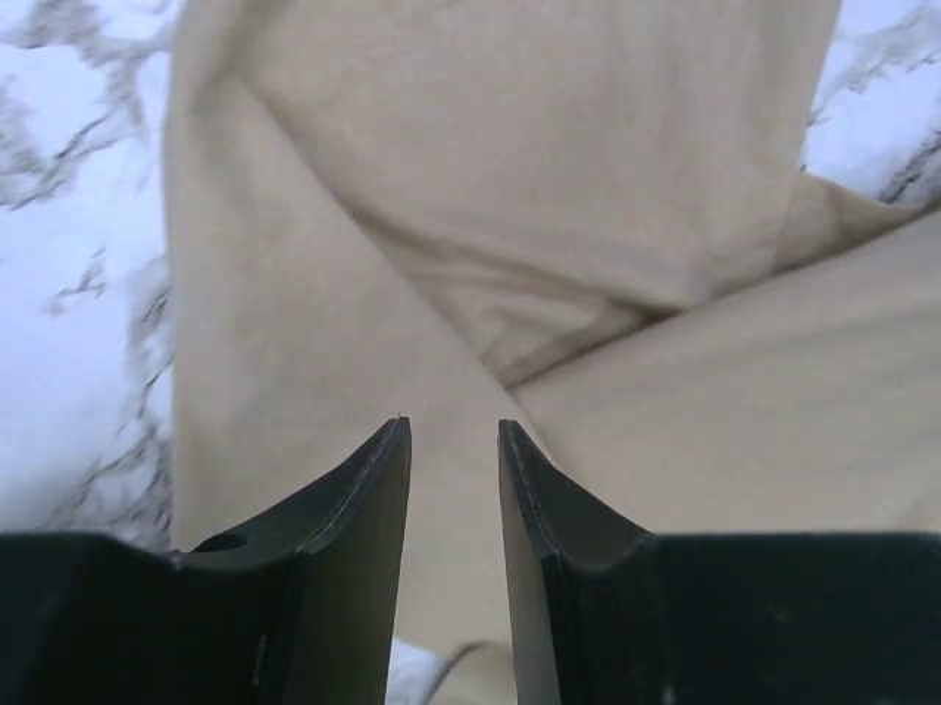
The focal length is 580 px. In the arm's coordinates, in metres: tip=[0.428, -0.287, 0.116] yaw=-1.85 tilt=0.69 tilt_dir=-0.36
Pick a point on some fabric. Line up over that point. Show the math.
Fabric: pixel (435, 199)
Spot straight below the gripper: (444, 363)
Offset right in the picture ~ -0.003 m
Offset up in the picture ~ 0.066 m
Picture right, in the arm's axes = (cos(yaw), sin(yaw)) = (cos(-1.85), sin(-1.85)) = (-0.276, -0.961)
Picture up, in the arm's axes = (-sin(yaw), cos(yaw)) = (0.961, -0.276)
Move = offset right * picture right + offset up * picture up = -0.003 * (-0.276, -0.961) + 0.066 * (0.961, -0.276) = (0.064, -0.015) m
Target = tip + move = (0.428, -0.287) + (0.064, -0.015) = (0.492, -0.302) m
Distance to move = sqrt(0.064**2 + (-0.015)**2) = 0.066 m
Lined up to begin with (within 0.02 m)? 0.066 >= 0.02, so no
